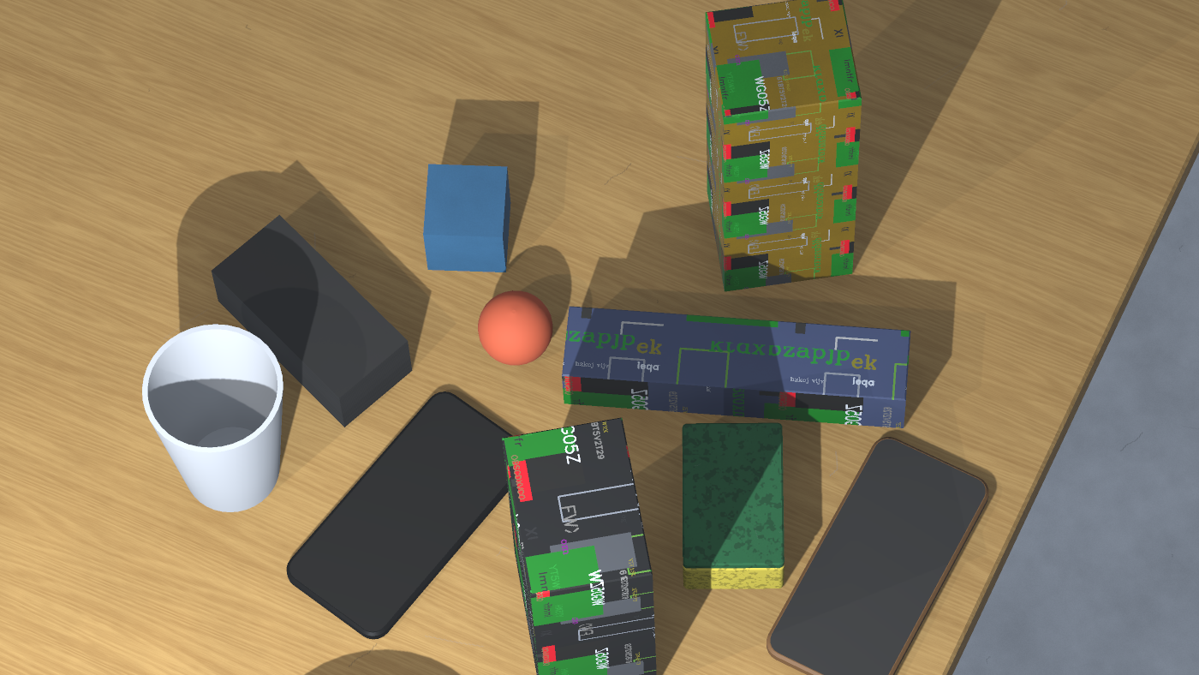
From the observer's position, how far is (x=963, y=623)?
8.397 feet

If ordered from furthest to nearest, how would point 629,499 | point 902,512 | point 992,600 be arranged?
point 992,600
point 902,512
point 629,499

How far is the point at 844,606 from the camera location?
2.557 meters

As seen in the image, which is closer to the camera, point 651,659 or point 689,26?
point 651,659

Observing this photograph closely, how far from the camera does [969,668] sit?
11.010 feet

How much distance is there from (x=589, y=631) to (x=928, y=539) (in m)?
0.225

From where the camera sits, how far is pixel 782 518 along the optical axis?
2.549 m

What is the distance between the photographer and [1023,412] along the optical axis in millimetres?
2614

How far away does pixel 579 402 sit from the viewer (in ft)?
8.592

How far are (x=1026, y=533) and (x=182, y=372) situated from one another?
1.017 metres

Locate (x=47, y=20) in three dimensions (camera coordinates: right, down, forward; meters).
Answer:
(-0.329, -0.189, 2.741)

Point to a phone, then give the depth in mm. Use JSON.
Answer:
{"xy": [878, 564], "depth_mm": 2567}

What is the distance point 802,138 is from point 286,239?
32.3 cm

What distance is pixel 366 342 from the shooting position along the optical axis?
8.527ft

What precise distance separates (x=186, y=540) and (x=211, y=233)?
0.637 feet

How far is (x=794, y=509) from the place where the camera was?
259.2 cm

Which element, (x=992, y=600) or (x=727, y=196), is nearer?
(x=727, y=196)

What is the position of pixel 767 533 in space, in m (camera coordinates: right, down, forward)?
(0.093, 0.108, 2.546)
